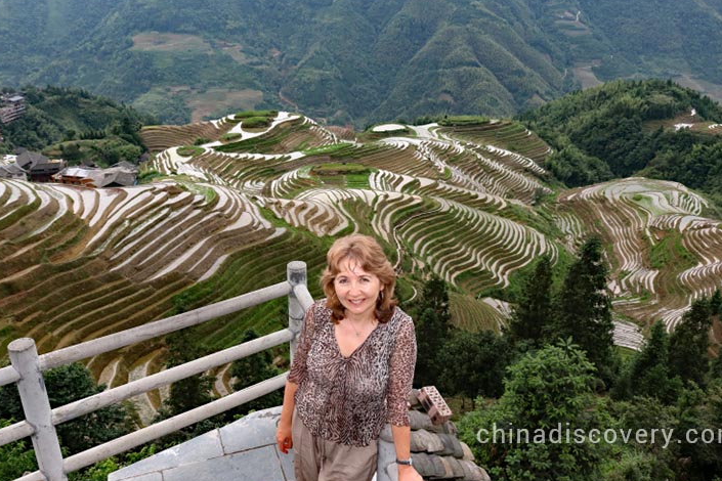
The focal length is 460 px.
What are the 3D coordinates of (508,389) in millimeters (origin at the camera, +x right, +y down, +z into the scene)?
(2042, 2063, 6277)

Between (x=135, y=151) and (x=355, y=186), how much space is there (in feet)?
104

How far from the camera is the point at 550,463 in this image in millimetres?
5225

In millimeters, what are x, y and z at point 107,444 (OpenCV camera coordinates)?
(-1613, 1298, 2889)

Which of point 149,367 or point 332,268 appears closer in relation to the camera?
point 332,268

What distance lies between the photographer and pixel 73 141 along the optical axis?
5750 cm

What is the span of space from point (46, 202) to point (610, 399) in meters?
20.3

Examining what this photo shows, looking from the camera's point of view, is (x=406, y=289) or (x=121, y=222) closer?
(x=121, y=222)

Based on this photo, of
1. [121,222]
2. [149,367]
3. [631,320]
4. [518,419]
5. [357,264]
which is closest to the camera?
[357,264]

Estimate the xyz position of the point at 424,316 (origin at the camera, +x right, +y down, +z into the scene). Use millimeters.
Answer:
(2328, 2799, 16679)

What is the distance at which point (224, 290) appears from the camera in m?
17.8

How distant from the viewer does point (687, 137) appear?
65.2 m

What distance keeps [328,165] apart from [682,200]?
3833 cm

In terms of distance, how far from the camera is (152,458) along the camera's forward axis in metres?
3.42

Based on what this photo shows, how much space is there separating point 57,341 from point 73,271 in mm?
2719

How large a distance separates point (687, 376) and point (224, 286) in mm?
17305

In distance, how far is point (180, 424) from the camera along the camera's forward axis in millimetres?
3122

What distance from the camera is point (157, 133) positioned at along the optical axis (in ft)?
208

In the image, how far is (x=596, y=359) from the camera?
1631 cm

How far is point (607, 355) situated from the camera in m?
17.4

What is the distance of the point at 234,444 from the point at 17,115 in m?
89.5

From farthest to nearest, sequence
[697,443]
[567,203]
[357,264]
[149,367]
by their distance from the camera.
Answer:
1. [567,203]
2. [149,367]
3. [697,443]
4. [357,264]
